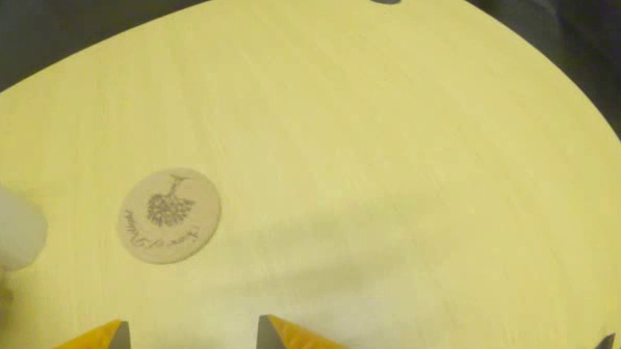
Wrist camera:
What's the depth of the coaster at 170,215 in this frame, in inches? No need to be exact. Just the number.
10
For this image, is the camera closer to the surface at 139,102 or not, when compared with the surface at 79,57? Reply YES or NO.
YES
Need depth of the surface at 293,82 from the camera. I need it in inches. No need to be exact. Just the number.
14
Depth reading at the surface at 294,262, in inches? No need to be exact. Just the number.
9
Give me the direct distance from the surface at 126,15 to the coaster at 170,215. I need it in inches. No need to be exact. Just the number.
19
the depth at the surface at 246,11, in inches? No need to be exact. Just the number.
18
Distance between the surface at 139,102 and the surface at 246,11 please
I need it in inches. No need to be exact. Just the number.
10
